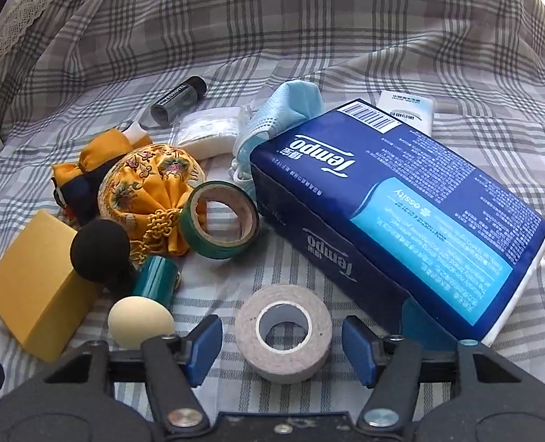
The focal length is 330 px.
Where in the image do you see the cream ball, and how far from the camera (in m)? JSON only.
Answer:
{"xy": [140, 319], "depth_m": 0.161}

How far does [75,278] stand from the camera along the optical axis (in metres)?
0.185

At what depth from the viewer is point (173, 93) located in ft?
1.072

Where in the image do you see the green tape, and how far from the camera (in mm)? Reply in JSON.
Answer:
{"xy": [221, 220], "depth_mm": 239}

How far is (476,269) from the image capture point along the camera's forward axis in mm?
127

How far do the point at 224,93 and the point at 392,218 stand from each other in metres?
0.284

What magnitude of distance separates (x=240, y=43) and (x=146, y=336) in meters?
0.403

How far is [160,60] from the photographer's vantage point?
17.27 inches

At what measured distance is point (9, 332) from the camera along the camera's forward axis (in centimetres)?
19.4

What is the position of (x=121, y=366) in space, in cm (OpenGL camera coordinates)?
(-4.3, -4.0, -8.2)

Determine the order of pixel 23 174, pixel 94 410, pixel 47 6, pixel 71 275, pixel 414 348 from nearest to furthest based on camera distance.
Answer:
pixel 94 410
pixel 414 348
pixel 71 275
pixel 23 174
pixel 47 6

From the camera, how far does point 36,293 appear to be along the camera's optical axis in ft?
0.571

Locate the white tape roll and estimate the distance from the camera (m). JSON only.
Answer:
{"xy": [283, 334], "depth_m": 0.180}

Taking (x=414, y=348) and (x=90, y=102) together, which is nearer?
(x=414, y=348)

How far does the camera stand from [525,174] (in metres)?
0.238

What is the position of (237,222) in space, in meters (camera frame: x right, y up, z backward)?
(-0.024, -0.001, -0.236)

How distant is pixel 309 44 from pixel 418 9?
0.161 metres

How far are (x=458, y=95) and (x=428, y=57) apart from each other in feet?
0.249

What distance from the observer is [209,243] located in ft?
0.639
